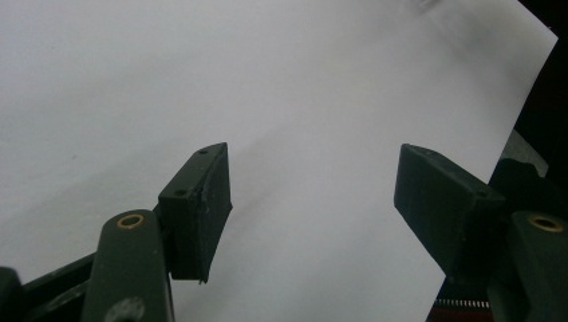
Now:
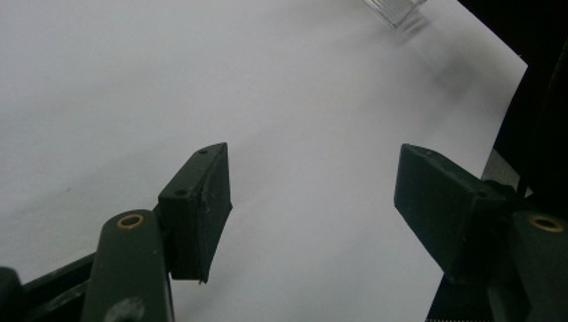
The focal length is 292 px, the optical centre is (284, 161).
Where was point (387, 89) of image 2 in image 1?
[399, 65]
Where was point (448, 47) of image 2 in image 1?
[469, 19]
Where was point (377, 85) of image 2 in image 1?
[387, 61]
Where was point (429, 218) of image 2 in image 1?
on the gripper
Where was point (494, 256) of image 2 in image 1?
on the gripper
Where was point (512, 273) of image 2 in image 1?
on the gripper
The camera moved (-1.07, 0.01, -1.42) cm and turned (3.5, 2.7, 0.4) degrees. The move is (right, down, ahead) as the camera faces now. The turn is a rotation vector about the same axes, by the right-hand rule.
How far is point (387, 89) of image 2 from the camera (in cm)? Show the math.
Match in image 1: (399, 65)
Lens distortion: small
Without the rotation = (399, 65) rotated by (-3.5, -2.7, -0.4) degrees = (381, 85)
Parallax in x = 381 - 387 = -6 px, too small to triangulate
Estimated depth: about 27.8 cm
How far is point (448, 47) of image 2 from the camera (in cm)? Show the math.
Match in image 1: (469, 19)
Lens distortion: small
Without the rotation = (469, 19) rotated by (-3.5, -2.7, -0.4) degrees = (445, 43)
Parallax in y = 43 - 47 = -4 px, too small to triangulate
Estimated depth: about 37.7 cm
